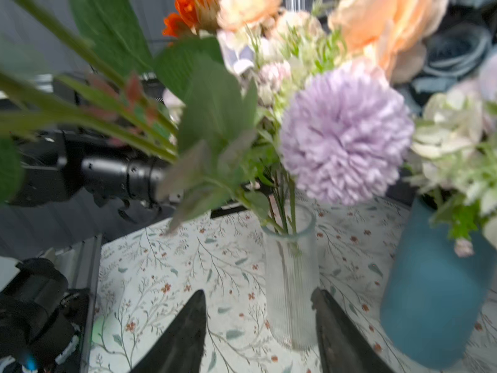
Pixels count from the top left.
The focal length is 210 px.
Q: Passing an item from the spot of the blue vase at (433, 300) to the spot of the lilac pompon at (346, 135), which image direction does it move: left or right?
A: left
Q: Moving the lilac pompon at (346, 135) away from the photo's centre by pushing: which side is the pusher on, left or right?
A: left
Q: Printing this photo line by line beginning at the top, would the lilac pompon at (346, 135) start printing later than the blue vase at (433, 300)?
A: no
Q: As a diptych made by cutting this image in two, which panel shows the blue vase at (433, 300), right or left?
A: right
